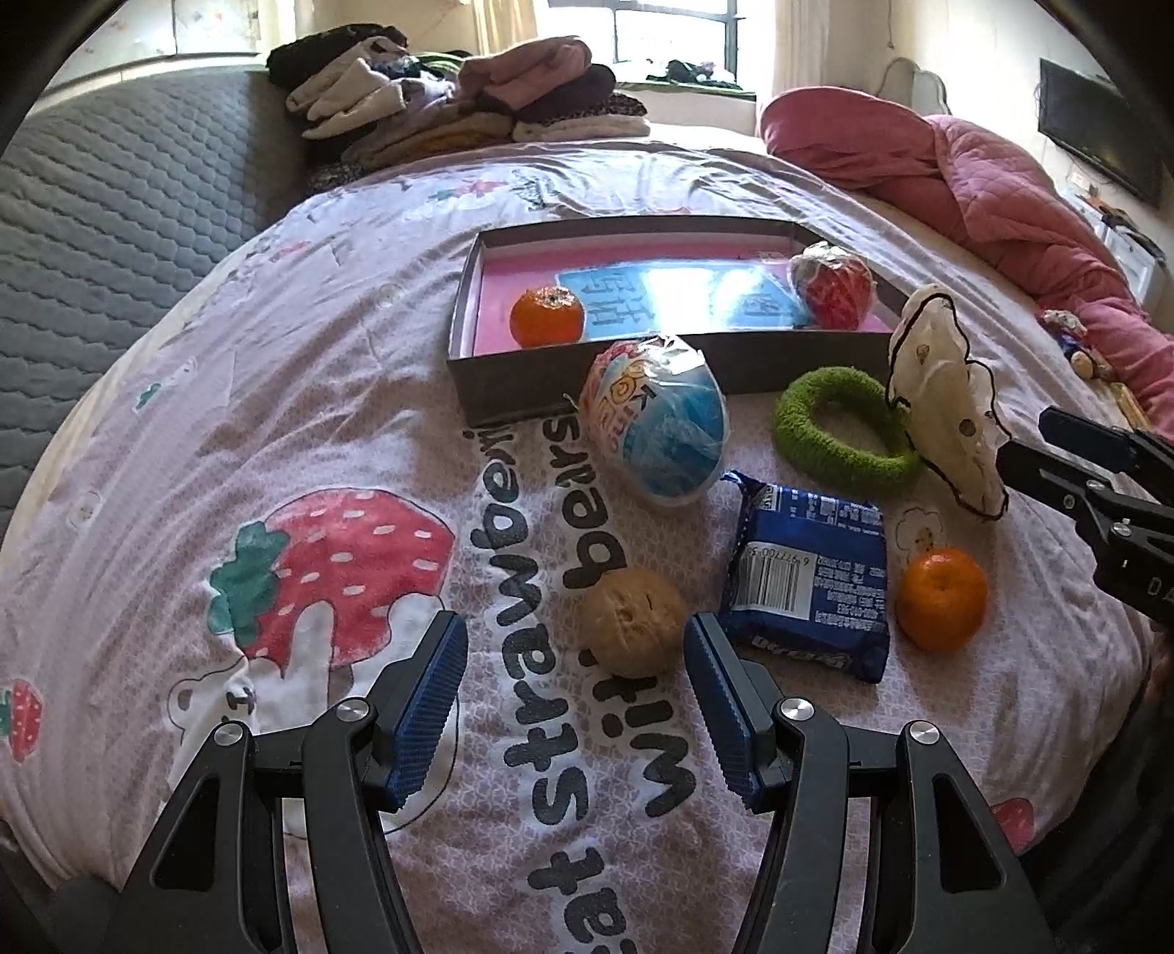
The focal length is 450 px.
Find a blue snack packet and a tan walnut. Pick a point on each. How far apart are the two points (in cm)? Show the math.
Blue snack packet: pixel (807, 580), depth ~ 12.8 cm
Tan walnut: pixel (631, 624), depth ~ 12.6 cm
Offset across the image ~ 5.7 cm
Depth offset = 12.8 - 12.6 = 0.2 cm
Distance = sqrt(offset across the image**2 + depth offset**2) = sqrt(5.7**2 + 0.2**2) = 5.7 cm
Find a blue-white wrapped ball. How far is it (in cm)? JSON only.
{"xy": [657, 430], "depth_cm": 13.7}
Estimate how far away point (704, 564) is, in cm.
15.5
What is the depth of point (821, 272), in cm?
22.8
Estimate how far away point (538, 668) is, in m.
0.136
